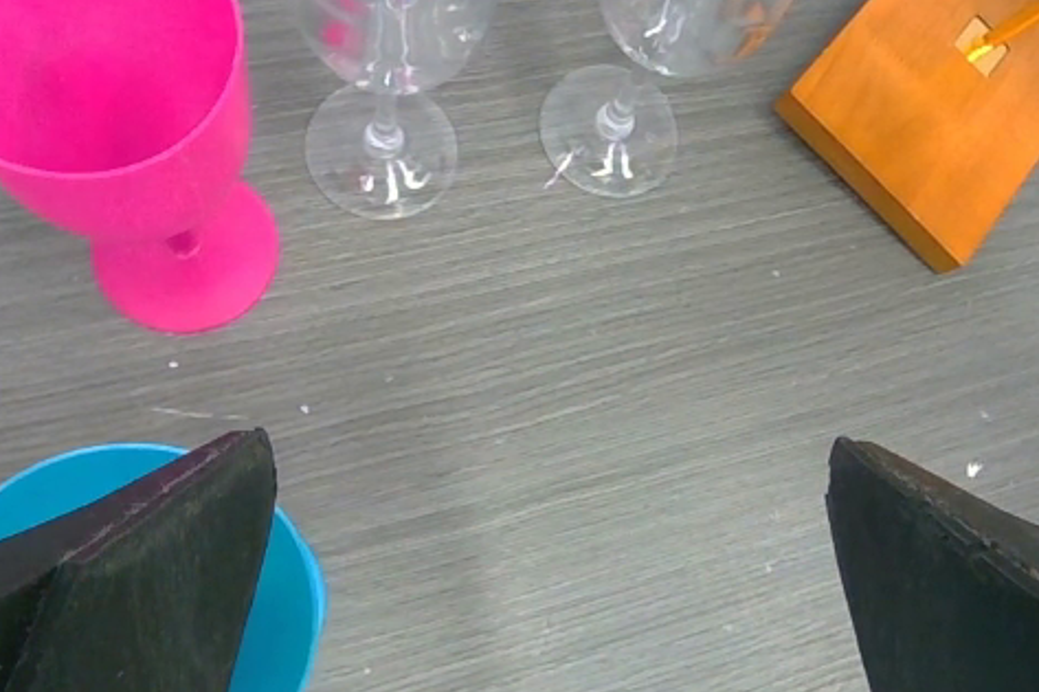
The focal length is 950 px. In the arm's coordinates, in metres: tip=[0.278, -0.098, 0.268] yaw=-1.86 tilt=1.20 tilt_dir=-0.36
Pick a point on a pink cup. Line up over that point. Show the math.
Pink cup: pixel (69, 16)
Where the gripper would land: (432, 577)
Offset right in the picture ≈ -0.124 m
Offset up in the picture ≈ 0.152 m
Picture right, in the arm's axes = (cos(yaw), sin(yaw)) = (cos(-1.86), sin(-1.86)) = (-0.285, -0.958)
Picture up, in the arm's axes = (-sin(yaw), cos(yaw)) = (0.958, -0.285)
Move = offset right · picture right + offset up · picture up = -0.124 · (-0.285, -0.958) + 0.152 · (0.958, -0.285) = (0.181, 0.075) m
Goal = tip + move = (0.278, -0.098) + (0.181, 0.075) = (0.459, -0.023) m
Distance to move = √(0.181² + 0.075²) = 0.196 m
Already lined up (within 0.02 m)? 0.196 ≥ 0.02, so no
